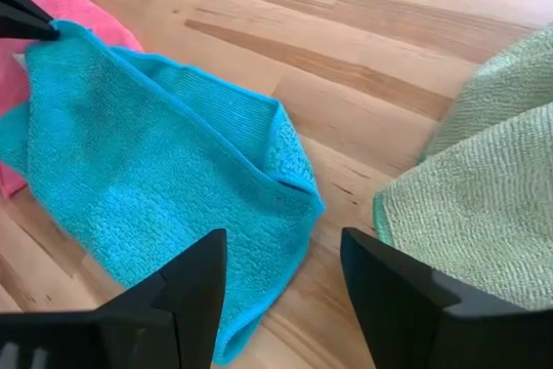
Which vertical rule-of-thirds line is the pale green towel at pixel (476, 211) nearer to: left or right?
1) right
2) left
1
Where, right or left, would the pale green towel at pixel (476, 211) be in a top-bottom flipped copy of the picture?
1) left
2) right
2
Which side edge of the image is the teal towel at pixel (155, 154) close to, left or right?
1) left
2) right
1
